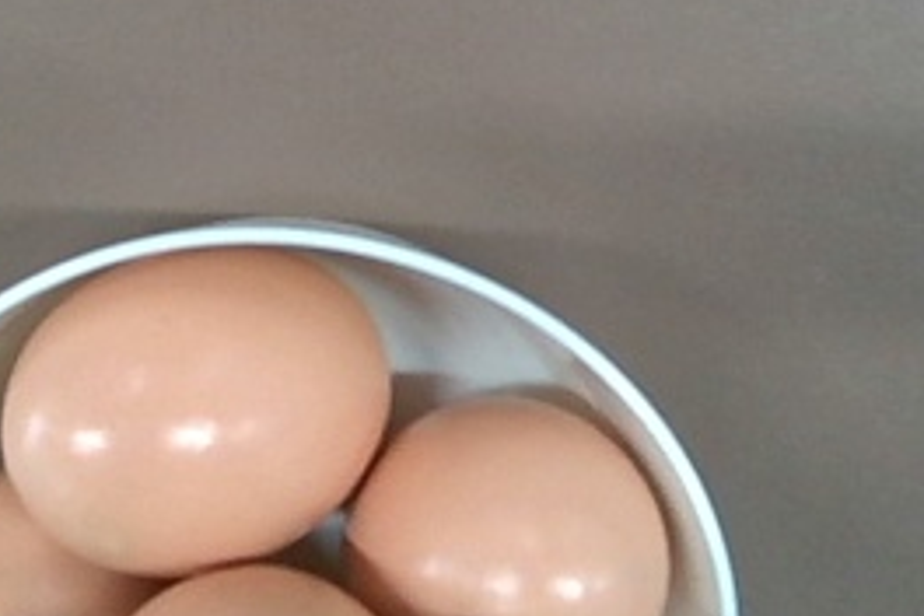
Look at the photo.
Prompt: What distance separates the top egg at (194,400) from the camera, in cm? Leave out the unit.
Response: 16.1

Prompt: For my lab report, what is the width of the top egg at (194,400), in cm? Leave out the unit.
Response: 4.8

